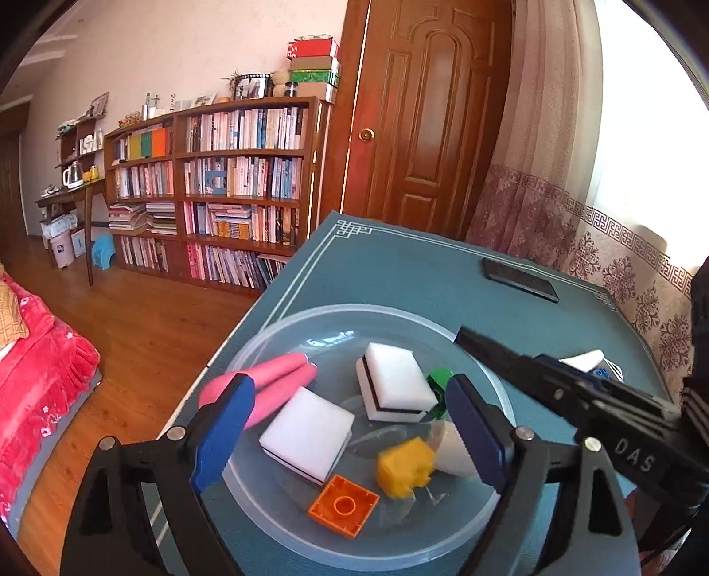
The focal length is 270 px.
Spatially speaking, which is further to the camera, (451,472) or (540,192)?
(540,192)

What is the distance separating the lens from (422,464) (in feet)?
0.474

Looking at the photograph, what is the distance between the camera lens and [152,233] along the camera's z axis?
1386 millimetres

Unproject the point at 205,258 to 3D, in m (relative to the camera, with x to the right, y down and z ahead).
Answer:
(-0.868, -0.265, 1.471)

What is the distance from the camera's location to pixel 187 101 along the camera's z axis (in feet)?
3.533

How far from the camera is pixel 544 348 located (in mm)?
298

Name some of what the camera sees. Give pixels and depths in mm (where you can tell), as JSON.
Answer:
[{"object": "green brick", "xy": [438, 380], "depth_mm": 200}, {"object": "blurred yellow brick", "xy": [406, 467], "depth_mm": 142}, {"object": "clear plastic bowl", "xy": [283, 336]}, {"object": "orange brick", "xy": [343, 505], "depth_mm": 129}]

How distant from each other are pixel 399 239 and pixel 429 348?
309 millimetres

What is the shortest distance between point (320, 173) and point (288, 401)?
1309 millimetres

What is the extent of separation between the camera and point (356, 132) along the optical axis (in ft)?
3.752

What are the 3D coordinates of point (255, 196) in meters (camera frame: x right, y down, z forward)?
(-0.482, -0.543, 1.259)

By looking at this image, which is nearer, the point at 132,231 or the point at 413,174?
the point at 413,174

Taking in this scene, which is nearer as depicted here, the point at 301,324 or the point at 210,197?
the point at 301,324

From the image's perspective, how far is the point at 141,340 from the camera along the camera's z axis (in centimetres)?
108.3

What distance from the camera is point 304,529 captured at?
11.1 centimetres

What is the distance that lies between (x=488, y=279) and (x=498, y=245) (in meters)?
0.584

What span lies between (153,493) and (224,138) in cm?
147.9

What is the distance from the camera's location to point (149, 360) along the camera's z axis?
100.7 centimetres
